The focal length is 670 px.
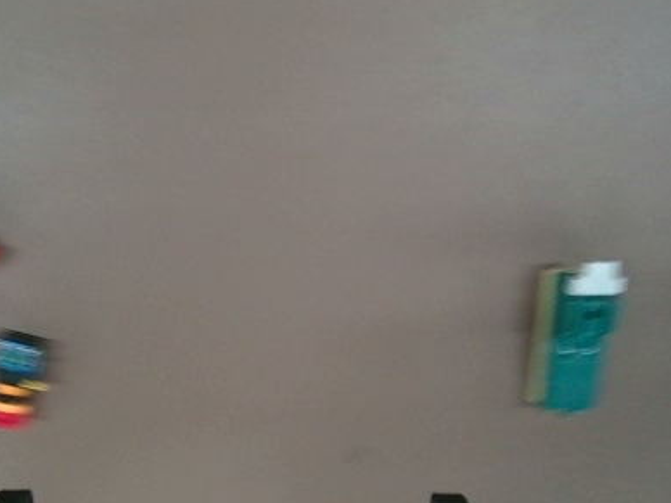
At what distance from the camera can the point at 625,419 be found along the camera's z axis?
2.088 feet

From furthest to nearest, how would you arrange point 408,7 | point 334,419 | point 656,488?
1. point 656,488
2. point 334,419
3. point 408,7

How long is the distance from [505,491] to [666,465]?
15.6 cm

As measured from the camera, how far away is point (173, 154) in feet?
1.763

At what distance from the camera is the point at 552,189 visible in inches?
23.35

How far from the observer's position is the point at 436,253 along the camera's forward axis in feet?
1.921

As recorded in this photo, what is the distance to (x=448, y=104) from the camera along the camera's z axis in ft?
1.862

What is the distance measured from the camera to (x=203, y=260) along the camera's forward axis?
553 mm

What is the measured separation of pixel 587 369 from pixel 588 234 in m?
0.117

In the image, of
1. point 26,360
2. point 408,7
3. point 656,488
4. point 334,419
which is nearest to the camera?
point 26,360

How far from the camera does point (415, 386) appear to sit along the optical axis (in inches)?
23.59

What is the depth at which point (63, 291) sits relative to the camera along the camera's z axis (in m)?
0.538

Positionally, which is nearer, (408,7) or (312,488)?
(408,7)

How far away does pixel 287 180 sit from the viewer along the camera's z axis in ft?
1.823

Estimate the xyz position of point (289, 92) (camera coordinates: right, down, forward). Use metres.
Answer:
(-0.038, -0.128, 0.546)

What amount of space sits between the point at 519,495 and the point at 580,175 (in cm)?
29.6

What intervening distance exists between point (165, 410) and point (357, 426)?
0.557 ft

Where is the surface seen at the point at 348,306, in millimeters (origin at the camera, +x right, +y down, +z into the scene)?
(10, 48, 579)

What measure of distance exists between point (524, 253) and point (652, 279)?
0.122 metres

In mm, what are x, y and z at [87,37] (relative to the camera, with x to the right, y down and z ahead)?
(-195, -168, 514)

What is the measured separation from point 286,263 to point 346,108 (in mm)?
137

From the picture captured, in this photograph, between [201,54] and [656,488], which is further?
[656,488]
